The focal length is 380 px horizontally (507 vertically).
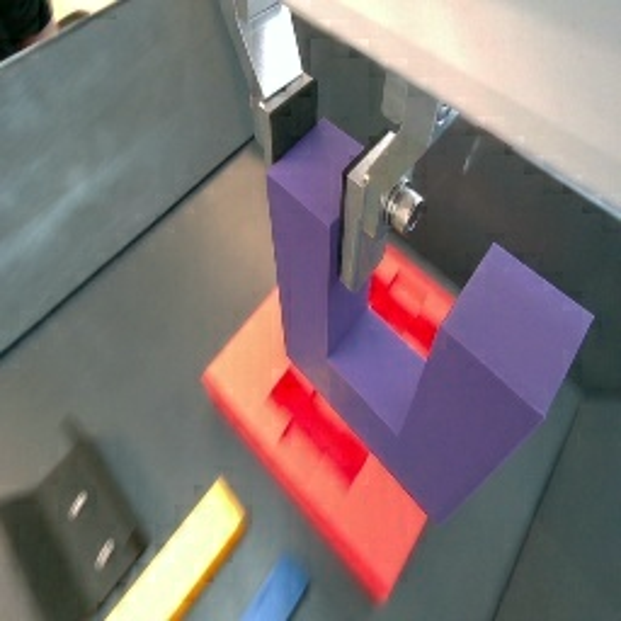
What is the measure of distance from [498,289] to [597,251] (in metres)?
0.338

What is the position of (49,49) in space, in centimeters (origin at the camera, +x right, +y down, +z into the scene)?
(-32.4, -25.0, 47.8)

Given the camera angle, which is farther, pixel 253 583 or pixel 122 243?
pixel 122 243

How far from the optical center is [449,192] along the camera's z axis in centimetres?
45.7

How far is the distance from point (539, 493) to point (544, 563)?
62mm

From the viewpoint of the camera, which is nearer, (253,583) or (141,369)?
(253,583)

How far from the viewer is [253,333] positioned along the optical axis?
41.1 cm

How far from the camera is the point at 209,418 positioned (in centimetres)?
42.7

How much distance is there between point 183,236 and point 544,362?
1.658ft

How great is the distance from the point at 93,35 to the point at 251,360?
40.3cm

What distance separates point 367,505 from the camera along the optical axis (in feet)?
1.100

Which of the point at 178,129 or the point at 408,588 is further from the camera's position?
the point at 178,129

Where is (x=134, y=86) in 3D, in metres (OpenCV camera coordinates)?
(-0.238, -0.237, 0.529)

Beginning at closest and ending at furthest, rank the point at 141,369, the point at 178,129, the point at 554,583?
the point at 554,583, the point at 141,369, the point at 178,129

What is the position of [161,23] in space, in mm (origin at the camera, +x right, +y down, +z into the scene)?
(-207, -314, 547)

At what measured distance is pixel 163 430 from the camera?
421mm

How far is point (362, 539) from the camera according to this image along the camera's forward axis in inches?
12.73

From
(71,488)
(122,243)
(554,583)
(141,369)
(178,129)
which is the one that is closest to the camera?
(554,583)

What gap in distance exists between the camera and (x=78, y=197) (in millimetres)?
497

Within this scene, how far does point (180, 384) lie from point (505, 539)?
36.8 cm

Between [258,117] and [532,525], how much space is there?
40.0 cm

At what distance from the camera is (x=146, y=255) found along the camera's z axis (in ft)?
1.721

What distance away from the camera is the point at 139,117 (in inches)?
21.02
